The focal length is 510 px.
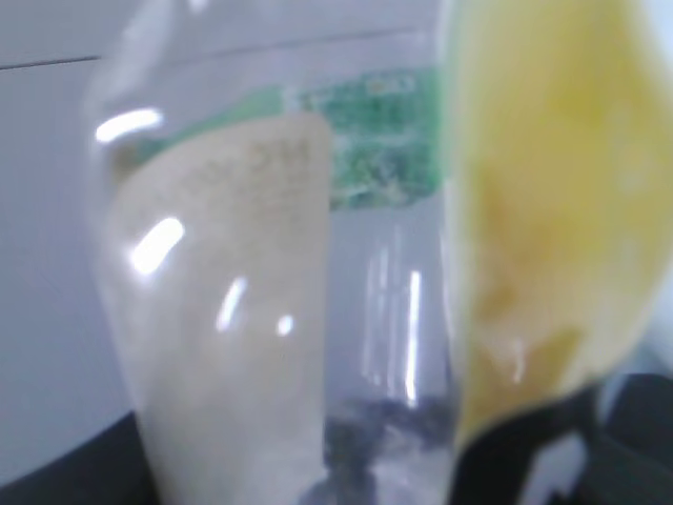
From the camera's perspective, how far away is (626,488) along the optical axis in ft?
0.209

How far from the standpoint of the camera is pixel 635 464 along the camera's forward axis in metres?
0.070

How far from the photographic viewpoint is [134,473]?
0.219 feet

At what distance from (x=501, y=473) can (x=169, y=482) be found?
0.054 meters

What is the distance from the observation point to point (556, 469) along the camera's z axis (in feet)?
0.235

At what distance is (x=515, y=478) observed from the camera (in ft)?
0.269

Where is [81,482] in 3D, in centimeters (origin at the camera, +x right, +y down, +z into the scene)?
(-3.2, 3.0, 6.4)

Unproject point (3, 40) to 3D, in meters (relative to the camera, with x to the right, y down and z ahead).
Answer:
(-0.163, -0.096, 0.252)

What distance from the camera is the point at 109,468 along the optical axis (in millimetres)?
68

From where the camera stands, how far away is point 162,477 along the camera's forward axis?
0.069 m

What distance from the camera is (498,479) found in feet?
0.293

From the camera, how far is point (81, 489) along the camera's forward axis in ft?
0.205

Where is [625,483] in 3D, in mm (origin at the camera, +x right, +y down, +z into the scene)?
(36, 31, 65)
